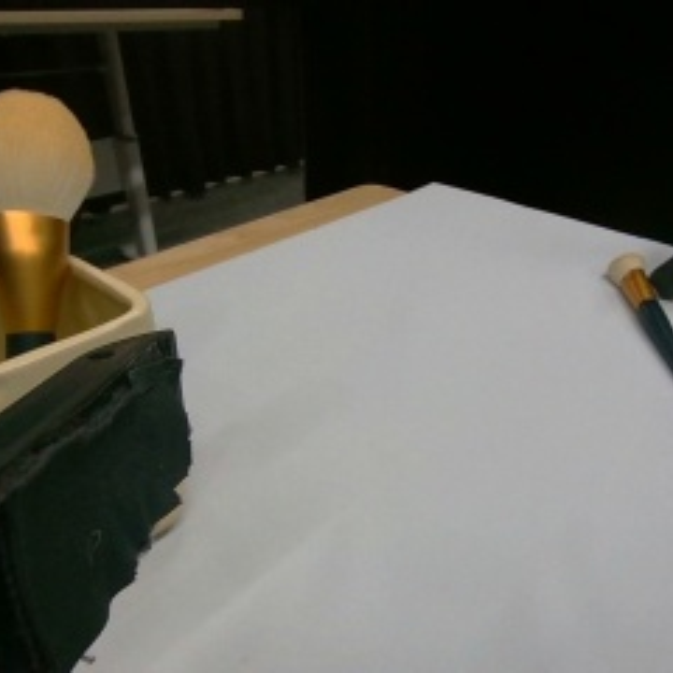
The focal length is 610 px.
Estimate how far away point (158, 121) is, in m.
2.162
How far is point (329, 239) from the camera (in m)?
0.563
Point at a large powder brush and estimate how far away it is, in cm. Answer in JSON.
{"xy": [26, 161], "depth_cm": 22.6}
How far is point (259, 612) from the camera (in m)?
0.238
